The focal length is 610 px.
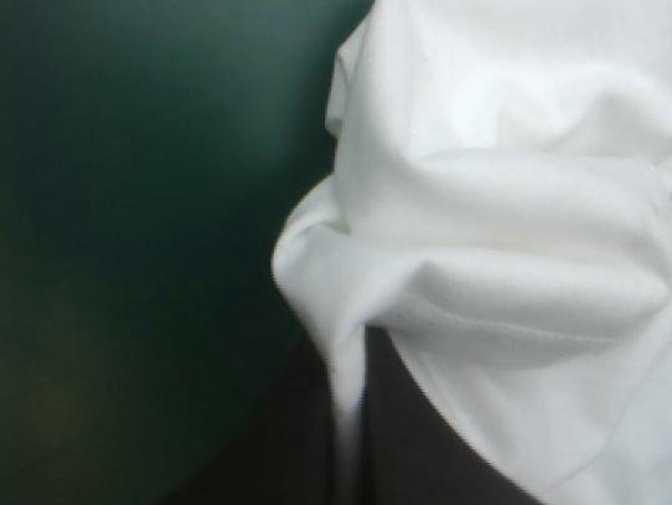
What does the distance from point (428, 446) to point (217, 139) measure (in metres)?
0.09

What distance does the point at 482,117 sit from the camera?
0.459ft

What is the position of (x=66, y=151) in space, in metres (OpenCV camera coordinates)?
(-0.059, -0.022, 0.134)

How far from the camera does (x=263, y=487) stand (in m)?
0.07

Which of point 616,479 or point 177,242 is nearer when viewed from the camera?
point 177,242

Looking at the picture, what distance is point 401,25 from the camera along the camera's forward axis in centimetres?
12.9

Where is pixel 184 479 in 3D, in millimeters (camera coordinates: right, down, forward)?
(-38, 57, 160)

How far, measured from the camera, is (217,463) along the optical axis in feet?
0.25

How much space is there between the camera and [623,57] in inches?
5.77

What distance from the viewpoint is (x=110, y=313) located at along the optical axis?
145 millimetres

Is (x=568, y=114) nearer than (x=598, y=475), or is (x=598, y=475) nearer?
(x=568, y=114)

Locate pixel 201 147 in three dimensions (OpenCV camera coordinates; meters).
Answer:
(-0.031, -0.024, 0.139)

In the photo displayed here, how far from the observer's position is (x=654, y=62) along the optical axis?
0.486 feet

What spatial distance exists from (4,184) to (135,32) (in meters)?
0.04

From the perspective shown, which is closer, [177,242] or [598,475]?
[177,242]

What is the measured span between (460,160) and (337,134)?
1.15 inches

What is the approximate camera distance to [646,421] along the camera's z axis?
18.2cm

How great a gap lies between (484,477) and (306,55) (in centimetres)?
10.0

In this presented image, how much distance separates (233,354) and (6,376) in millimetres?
51

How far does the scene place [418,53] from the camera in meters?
0.13
